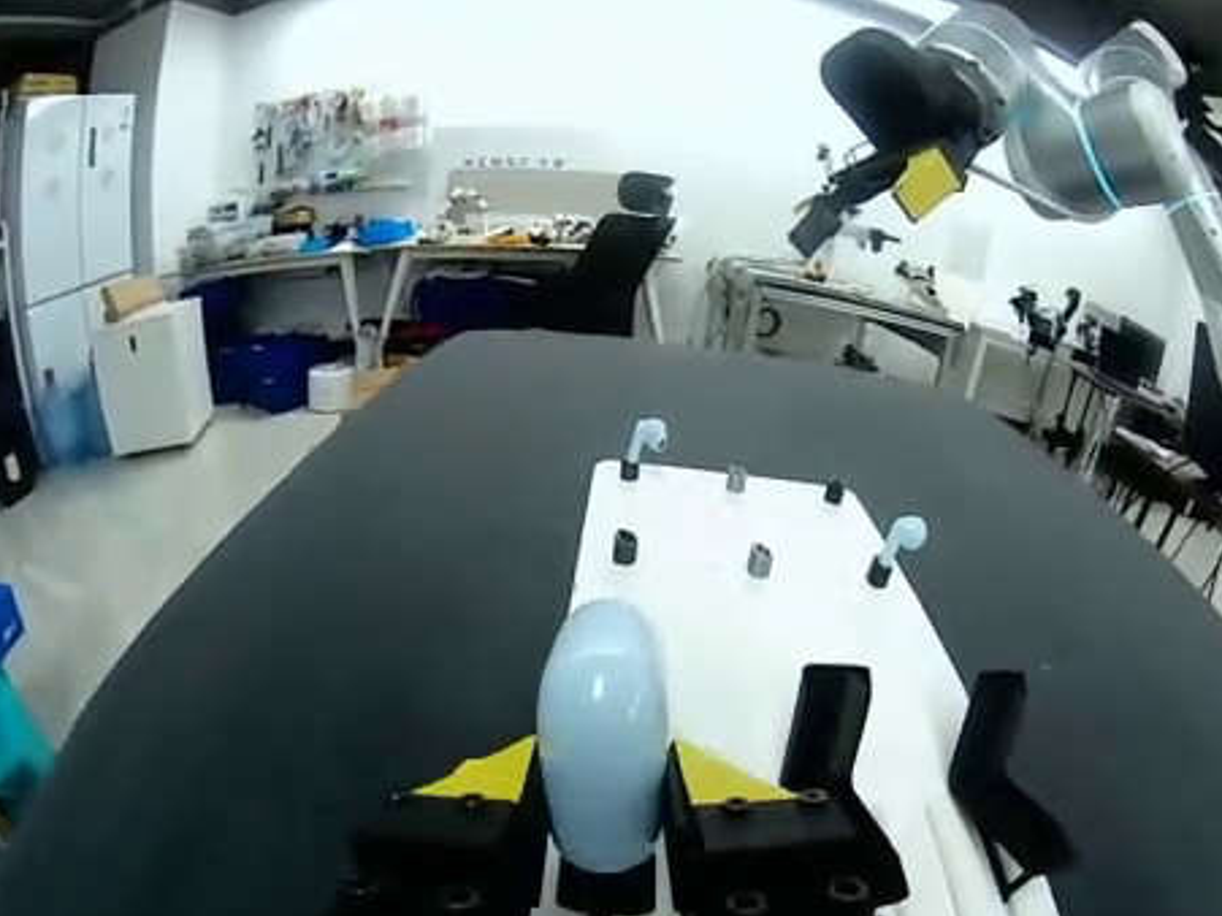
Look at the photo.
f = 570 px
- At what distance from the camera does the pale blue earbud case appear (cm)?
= 9.4
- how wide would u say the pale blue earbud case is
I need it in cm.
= 2.3
